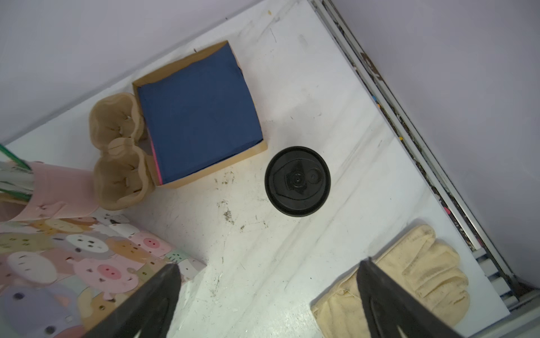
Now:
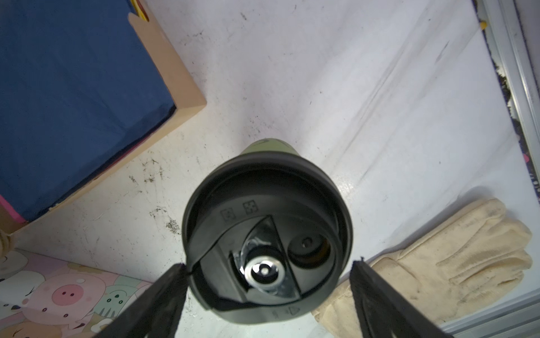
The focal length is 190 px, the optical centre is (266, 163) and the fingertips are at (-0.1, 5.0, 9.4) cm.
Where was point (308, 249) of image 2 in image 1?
[313, 179]
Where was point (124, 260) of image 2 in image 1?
[186, 236]
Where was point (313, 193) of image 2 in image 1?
[319, 161]
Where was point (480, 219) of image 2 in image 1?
[420, 236]
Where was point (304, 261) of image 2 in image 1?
[312, 182]
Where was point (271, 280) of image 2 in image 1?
[300, 183]
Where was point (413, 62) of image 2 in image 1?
[367, 145]
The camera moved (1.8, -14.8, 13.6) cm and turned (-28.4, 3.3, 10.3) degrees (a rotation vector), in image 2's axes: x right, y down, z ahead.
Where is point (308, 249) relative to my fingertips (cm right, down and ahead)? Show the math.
Same point in image 1: (313, 179)
Lens distortion: small
With the camera's turn undone = (313, 179) rotated by (28.4, -3.3, -10.3) degrees = (299, 72)
Shift in y = 72 - 249 = -177 px
Pixels from centre = 72 - 163 = -91 px
Depth = (focal length × move down - pixels from centre × move ahead) / shift = (190 × (-14.8) - (-91) × 13.6) / (-177) = (-2812 - (-1237.6)) / (-177) = -1574.4 / (-177) = 8.9 cm
Right of the camera ≈ 2.0 cm
Down from the camera ≈ 3.7 cm
Offset = (right, down, depth) - fingertips = (2.0, 3.7, 8.9) - (-0.1, 5.0, 9.4) = (2.1, -1.3, -0.5) cm
Would the fingertips close on that exact spot? maybe
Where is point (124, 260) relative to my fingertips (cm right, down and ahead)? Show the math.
Same point in image 1: (186, 236)
Lens distortion: small
With the camera's turn undone = (186, 236) rotated by (28.4, -3.3, -10.3) degrees = (185, 153)
Shift in y = 153 - 260 = -107 px
Pixels from centre = 153 - 163 = -10 px
Depth = (focal length × move down - pixels from centre × move ahead) / shift = (190 × (-14.8) - (-10) × 13.6) / (-107) = (-2812 - (-136)) / (-107) = -2676 / (-107) = 25.0 cm
Right of the camera ≈ -18.8 cm
Down from the camera ≈ 12.0 cm
Offset = (right, down, depth) - fingertips = (-18.8, 12.0, 25.0) - (-0.1, 5.0, 9.4) = (-18.7, 7.0, 15.6) cm
Would the fingertips close on that exact spot? no
